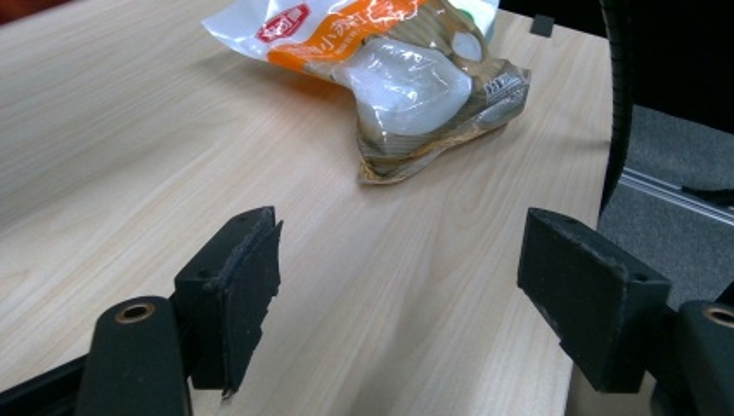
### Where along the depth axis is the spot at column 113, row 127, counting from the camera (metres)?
Depth: 0.243 metres.

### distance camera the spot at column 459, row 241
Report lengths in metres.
The depth is 0.204 metres.

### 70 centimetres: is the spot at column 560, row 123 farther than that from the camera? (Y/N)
N

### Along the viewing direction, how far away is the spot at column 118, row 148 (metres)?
Close to 0.232 metres.

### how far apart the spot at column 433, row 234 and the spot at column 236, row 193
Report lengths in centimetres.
I get 11.4 centimetres.

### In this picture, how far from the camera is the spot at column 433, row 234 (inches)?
Roughly 8.1 inches from the viewpoint.

